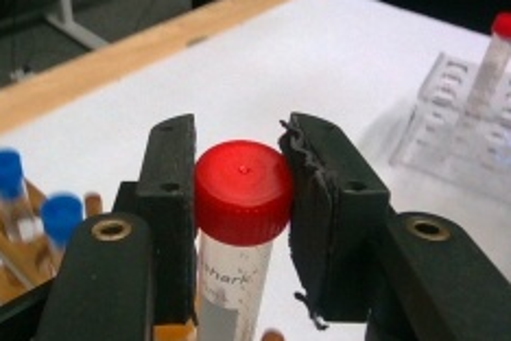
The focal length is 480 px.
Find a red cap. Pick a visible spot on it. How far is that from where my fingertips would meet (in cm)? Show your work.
Where the fingertips would meet: at (237, 172), depth: about 11.4 cm
Red cap: at (243, 189), depth: about 8.8 cm
Forward = object depth - fingertip depth = 8.8 - 11.4 = -2.6 cm
Right of the fingertips: about -0.1 cm
Down from the fingertips: about 0.1 cm
Distance = sqrt(forward^2 + right^2 + down^2) = sqrt((-2.6)^2 + (-0.1)^2 + 0.1^2) = 2.6 cm
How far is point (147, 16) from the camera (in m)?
2.076
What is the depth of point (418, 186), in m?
0.380
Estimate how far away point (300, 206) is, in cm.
8.8
